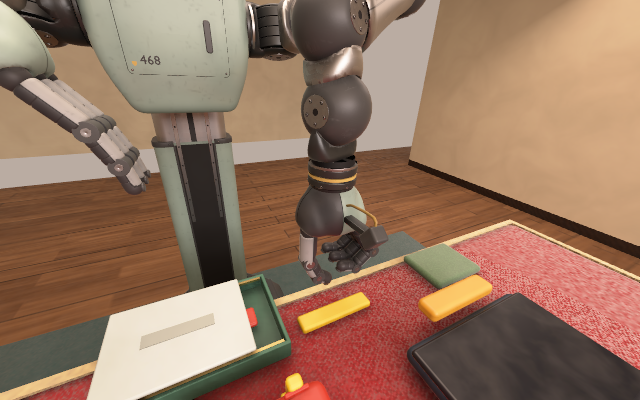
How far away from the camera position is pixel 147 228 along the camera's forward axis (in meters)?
2.028

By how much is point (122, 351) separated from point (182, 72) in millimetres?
527

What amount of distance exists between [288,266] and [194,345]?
135.5 centimetres

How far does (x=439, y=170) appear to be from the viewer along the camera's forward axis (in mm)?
3346

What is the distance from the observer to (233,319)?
1.203 feet

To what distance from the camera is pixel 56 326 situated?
1.232 m

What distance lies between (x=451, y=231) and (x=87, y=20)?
237.4 cm

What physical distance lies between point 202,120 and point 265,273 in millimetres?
1082

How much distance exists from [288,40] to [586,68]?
267.2 centimetres

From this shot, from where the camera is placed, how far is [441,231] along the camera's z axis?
2.151 metres

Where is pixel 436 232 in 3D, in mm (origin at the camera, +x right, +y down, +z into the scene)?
(986, 275, 2134)

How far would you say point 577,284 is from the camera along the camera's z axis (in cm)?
51.6

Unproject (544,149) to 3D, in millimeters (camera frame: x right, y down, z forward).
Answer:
(2057, -463, 2309)

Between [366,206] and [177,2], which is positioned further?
[366,206]

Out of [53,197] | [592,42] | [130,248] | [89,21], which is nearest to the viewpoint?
[89,21]

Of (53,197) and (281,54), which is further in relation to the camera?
(53,197)

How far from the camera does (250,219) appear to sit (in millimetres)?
2213

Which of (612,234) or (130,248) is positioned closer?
(130,248)

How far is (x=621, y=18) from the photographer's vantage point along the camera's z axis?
5.882 feet

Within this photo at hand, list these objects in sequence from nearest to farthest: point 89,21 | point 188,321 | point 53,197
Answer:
point 188,321, point 89,21, point 53,197

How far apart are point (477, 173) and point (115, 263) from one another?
11.363ft

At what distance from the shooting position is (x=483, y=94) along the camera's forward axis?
106.28 inches

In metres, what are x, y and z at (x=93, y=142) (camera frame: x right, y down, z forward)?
(-0.187, -0.047, 0.208)
